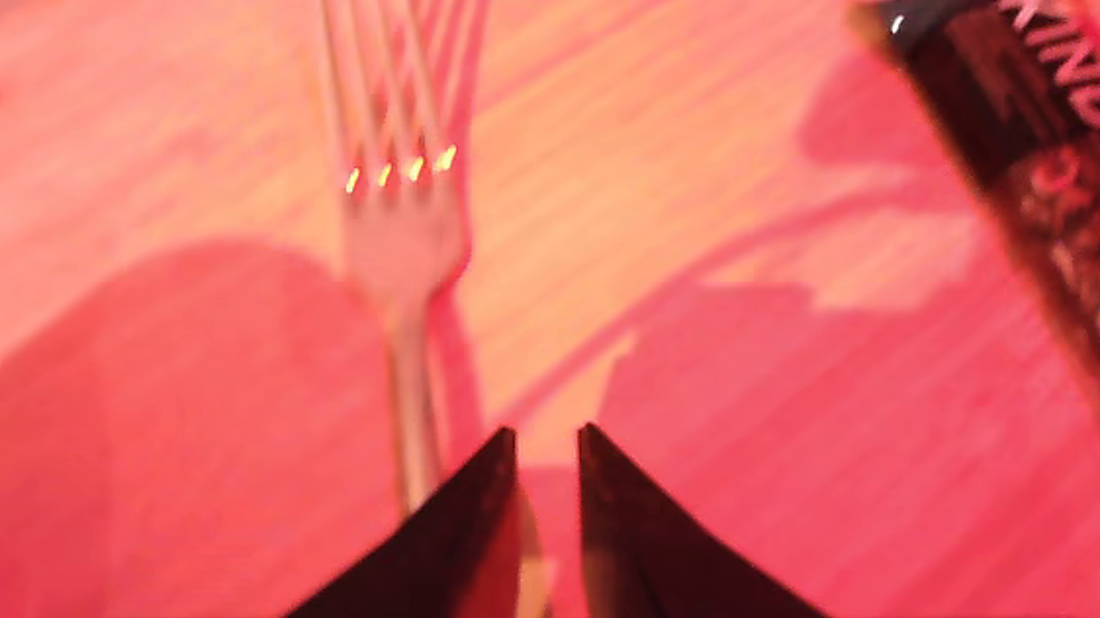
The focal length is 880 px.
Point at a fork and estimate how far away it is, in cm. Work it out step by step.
Position in the image: (406, 229)
Edge pixels: (346, 233), (464, 217)
Apparent size = √((464 − 346)² + (233 − 217)²) = 119 px
Physical size ≈ 2.5 cm
Depth = focal length × physical size ÷ apparent size = 880 × 2.5 ÷ 119 = 18.5 cm
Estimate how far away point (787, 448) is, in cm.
16.0
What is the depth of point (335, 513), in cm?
15.7
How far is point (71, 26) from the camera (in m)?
0.216
